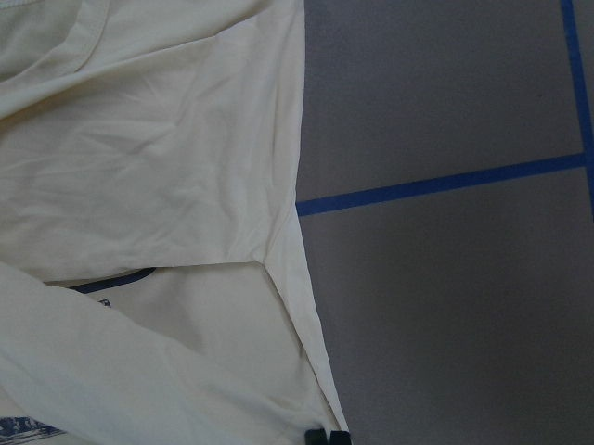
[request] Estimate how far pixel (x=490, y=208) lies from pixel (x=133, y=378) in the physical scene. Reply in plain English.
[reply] Best guess: 25.8 cm.
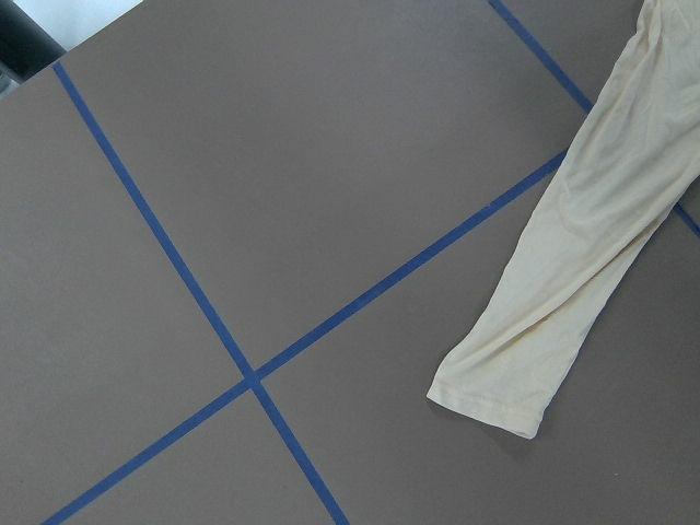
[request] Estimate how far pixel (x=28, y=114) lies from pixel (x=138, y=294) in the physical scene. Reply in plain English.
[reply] Best guess: 23.3 cm.
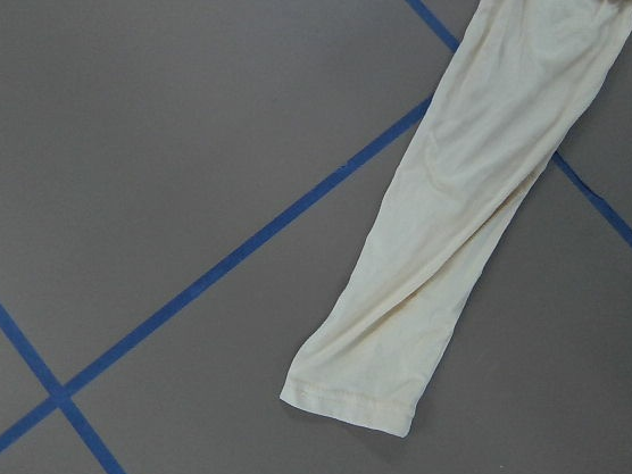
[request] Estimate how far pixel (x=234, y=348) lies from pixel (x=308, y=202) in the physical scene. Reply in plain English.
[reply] Best guess: 12.1 cm.
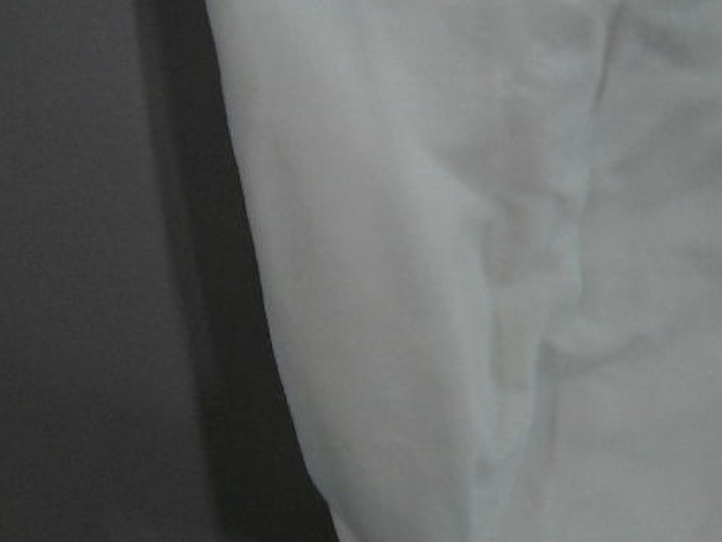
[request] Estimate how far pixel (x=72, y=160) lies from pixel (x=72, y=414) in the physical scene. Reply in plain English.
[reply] Best guess: 5.1 cm.
